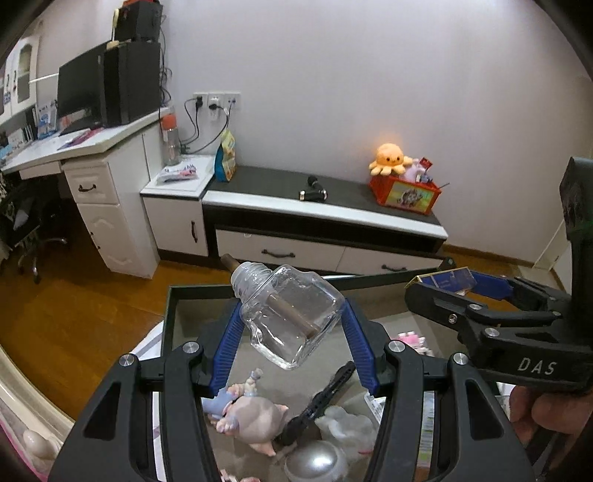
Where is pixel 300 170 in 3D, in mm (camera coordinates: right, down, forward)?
(51, -389, 1164)

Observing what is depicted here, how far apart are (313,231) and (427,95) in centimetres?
93.8

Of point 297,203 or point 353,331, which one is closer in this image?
point 353,331

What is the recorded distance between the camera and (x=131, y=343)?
0.752 metres

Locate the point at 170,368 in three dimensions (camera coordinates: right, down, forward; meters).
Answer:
(-0.040, 0.042, 0.061)

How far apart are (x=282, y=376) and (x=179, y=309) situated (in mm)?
107

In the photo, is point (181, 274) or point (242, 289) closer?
point (242, 289)

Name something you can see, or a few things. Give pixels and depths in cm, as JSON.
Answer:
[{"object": "dark-rimmed tray", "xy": [169, 315], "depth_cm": 15.2}]

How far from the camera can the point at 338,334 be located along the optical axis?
21.3 centimetres

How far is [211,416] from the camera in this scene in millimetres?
125

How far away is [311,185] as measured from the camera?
1022 mm

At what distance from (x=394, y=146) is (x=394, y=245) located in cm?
47.3

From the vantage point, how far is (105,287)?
2.965ft

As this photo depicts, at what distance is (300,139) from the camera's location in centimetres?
105.2

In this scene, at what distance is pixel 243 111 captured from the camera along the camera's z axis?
3.130 feet

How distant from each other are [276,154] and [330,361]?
1085 mm

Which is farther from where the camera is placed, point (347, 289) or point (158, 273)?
point (158, 273)

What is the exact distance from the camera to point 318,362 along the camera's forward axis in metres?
0.190
